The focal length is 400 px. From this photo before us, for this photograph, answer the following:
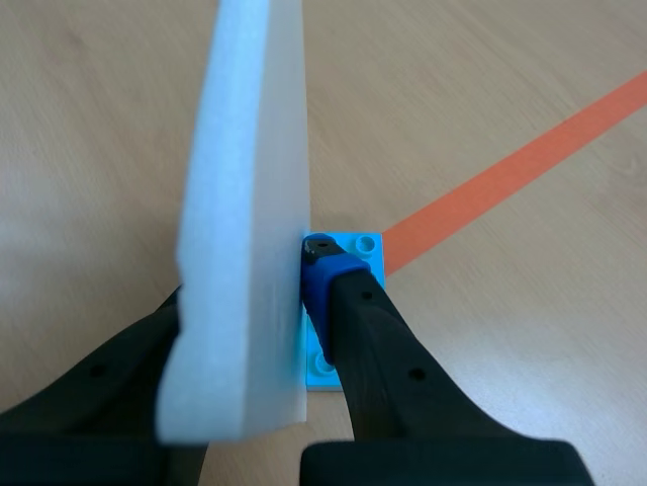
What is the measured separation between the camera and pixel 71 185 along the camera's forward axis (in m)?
0.201

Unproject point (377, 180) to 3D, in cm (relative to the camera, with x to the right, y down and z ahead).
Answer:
(2.7, -3.4, 22.2)

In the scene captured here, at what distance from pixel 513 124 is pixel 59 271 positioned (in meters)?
0.268

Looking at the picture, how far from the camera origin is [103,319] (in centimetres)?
17.4

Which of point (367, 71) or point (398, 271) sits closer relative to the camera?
point (398, 271)

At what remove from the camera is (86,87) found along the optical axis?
231 mm

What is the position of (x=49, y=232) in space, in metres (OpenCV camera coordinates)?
(-0.136, -0.004, 0.189)

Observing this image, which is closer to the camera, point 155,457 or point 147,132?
point 155,457

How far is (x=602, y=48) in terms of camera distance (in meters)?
0.296

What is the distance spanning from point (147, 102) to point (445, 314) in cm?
20.4

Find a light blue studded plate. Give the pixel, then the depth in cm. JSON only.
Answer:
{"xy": [368, 246], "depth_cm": 19.6}

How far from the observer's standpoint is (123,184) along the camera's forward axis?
205 mm

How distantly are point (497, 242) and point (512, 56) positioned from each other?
15.6 cm

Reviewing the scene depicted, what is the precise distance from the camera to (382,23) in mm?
283

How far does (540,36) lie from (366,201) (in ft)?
0.685

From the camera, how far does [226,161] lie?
0.203 feet

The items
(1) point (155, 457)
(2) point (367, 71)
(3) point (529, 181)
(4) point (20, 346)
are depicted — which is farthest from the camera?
(2) point (367, 71)

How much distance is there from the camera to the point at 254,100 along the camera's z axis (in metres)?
0.065
